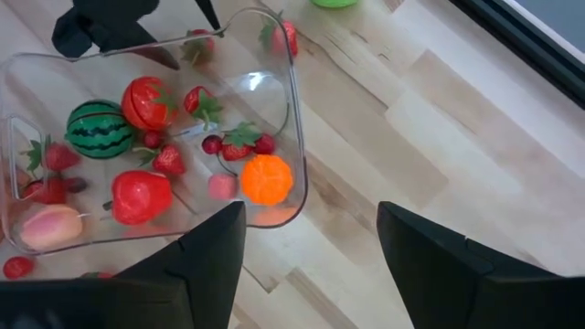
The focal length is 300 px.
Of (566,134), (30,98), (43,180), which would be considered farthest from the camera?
(30,98)

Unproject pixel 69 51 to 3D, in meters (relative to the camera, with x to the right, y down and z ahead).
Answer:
(-0.201, -0.101, 0.267)

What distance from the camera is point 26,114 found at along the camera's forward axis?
0.365 m

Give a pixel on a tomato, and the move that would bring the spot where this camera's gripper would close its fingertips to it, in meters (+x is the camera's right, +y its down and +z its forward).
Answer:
(146, 99), offset (-0.152, -0.081, 0.181)

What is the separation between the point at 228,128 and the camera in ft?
1.099

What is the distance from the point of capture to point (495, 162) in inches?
11.88

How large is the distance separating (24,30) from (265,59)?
31.4cm

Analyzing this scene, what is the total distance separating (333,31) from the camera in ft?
1.075

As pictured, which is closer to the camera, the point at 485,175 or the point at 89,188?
the point at 485,175

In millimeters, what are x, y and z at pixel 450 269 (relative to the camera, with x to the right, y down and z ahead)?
(36, 24, 68)

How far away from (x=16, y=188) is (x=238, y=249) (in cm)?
40.2

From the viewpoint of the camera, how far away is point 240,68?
337 millimetres

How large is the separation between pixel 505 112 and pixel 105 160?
444 millimetres

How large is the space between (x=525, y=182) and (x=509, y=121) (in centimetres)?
6.4

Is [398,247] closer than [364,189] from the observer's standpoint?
Yes

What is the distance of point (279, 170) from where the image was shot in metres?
0.290

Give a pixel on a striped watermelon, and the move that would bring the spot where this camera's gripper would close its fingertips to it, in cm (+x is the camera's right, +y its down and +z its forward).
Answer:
(96,128), offset (-20.1, -5.3, 17.9)

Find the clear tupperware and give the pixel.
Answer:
[294, 109]

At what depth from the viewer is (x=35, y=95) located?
0.365 m

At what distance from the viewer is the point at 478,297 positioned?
0.060m
